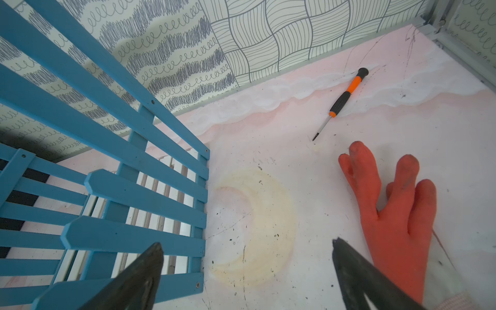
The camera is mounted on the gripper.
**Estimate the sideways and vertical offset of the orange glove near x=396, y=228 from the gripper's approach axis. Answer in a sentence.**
The alignment correction needed for the orange glove near x=396, y=228 in the gripper's frame is 0.145 meters to the right and 0.048 meters down.

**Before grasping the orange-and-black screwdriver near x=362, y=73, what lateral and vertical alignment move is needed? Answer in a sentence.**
Slide 0.187 meters to the right and 0.068 meters up.

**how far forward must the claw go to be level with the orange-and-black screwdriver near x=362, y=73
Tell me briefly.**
0.244 meters or so.

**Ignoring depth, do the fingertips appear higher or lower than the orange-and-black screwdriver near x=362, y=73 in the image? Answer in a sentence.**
The fingertips are lower in the image.

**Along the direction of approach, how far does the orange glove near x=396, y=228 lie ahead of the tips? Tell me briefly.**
0.057 meters ahead.

